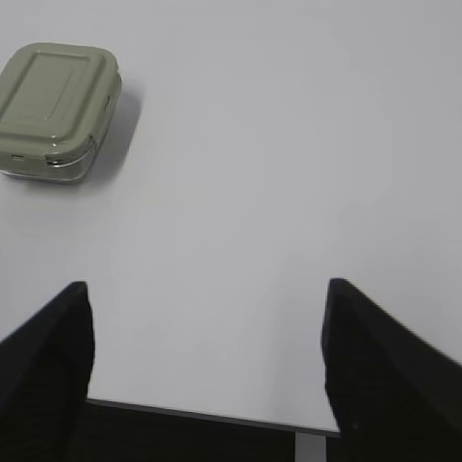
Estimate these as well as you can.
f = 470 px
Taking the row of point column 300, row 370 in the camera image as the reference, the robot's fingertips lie above it.
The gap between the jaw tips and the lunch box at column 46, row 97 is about 0.333 metres.
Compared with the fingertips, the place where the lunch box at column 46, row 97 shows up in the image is higher.
